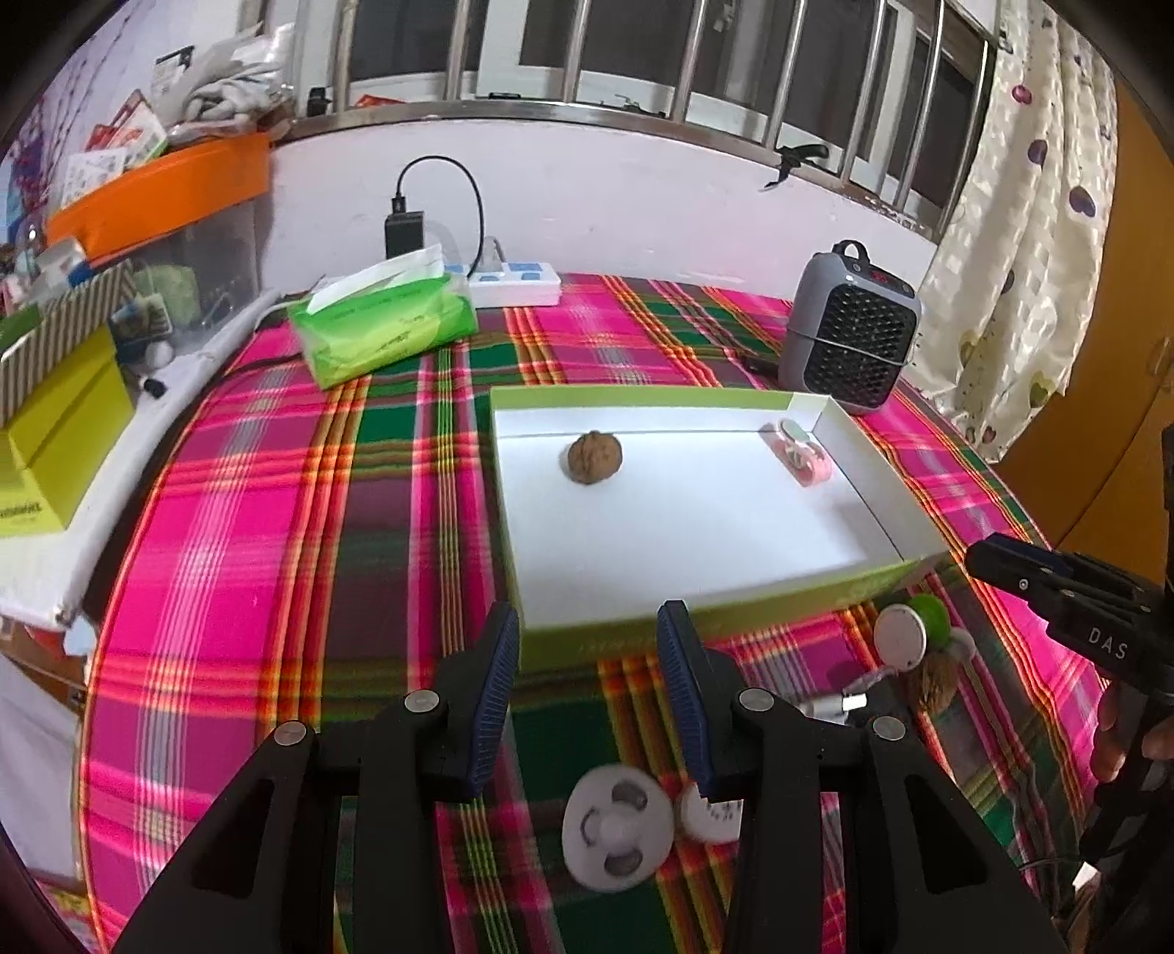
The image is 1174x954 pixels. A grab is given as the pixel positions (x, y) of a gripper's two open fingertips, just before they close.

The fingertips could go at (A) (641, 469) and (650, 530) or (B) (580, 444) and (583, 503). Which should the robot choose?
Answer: B

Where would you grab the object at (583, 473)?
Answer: [[544, 468], [638, 486]]

